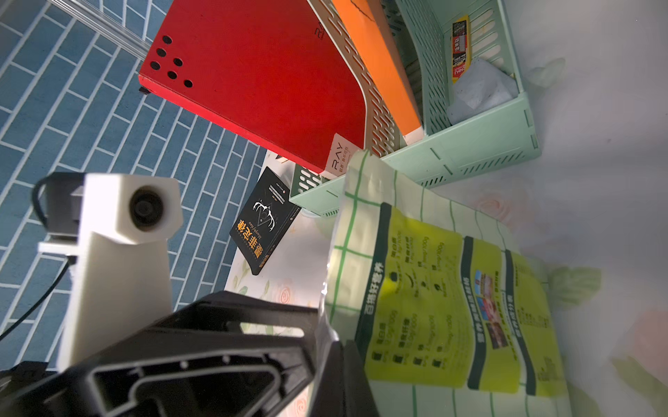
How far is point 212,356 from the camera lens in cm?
9.2

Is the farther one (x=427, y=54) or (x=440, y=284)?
(x=427, y=54)

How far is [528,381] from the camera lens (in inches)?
5.46

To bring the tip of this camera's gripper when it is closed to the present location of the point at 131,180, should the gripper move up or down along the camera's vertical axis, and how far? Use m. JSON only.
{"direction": "up", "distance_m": 0.064}

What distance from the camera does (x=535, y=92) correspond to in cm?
27.0

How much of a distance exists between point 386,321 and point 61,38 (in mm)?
916

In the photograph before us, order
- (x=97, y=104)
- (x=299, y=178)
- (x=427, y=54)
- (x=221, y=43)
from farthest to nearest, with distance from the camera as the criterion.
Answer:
(x=97, y=104) > (x=299, y=178) > (x=427, y=54) > (x=221, y=43)

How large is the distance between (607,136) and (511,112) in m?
0.102

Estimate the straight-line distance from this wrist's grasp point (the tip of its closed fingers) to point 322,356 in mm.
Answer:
7

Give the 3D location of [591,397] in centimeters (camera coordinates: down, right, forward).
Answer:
(12.6, 19.0, 17.4)

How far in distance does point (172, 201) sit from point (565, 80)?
14.90 inches

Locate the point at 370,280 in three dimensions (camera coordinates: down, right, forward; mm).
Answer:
(28, 16, 110)

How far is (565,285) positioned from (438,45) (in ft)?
1.088

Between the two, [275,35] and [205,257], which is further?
[205,257]

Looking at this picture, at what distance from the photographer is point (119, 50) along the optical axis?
2.037 feet

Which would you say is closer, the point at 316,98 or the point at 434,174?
the point at 434,174

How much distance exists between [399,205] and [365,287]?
0.159 ft

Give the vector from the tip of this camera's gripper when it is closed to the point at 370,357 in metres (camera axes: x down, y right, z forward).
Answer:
(0.007, 0.014, 0.008)

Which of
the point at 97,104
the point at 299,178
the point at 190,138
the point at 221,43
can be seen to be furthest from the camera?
the point at 190,138

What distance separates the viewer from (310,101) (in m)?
0.326

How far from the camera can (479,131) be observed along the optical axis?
0.226m

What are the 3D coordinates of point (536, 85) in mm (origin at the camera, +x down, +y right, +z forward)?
(-142, 231, 272)

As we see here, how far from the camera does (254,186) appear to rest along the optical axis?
34.38 inches

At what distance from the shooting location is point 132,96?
25.08 inches

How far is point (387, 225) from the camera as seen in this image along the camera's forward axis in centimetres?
12.3

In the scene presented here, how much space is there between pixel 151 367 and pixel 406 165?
27.2cm

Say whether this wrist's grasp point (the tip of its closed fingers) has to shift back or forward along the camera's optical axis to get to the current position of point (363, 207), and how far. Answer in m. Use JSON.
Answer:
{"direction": "forward", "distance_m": 0.023}
